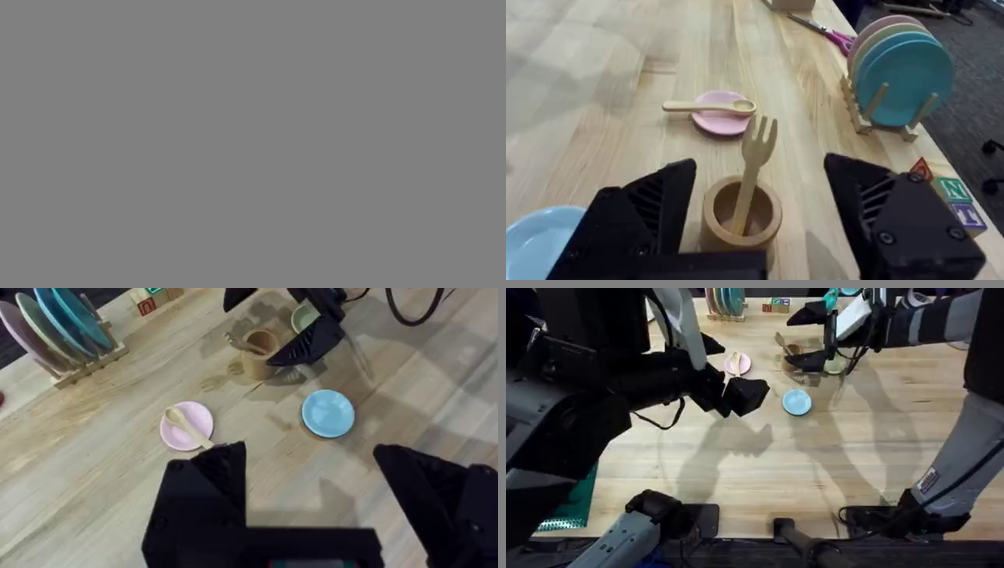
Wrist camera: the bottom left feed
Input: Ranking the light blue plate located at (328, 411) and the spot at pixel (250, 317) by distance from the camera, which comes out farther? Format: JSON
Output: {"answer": "spot at pixel (250, 317)"}
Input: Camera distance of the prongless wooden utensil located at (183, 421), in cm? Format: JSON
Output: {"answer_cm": 41.6}
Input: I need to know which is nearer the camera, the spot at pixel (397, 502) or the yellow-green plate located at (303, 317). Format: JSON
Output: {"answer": "spot at pixel (397, 502)"}
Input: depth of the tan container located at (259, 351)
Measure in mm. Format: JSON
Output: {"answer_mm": 440}
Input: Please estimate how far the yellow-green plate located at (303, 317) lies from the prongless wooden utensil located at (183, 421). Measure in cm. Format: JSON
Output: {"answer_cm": 28.3}
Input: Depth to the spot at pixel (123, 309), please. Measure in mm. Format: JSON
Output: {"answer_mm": 515}
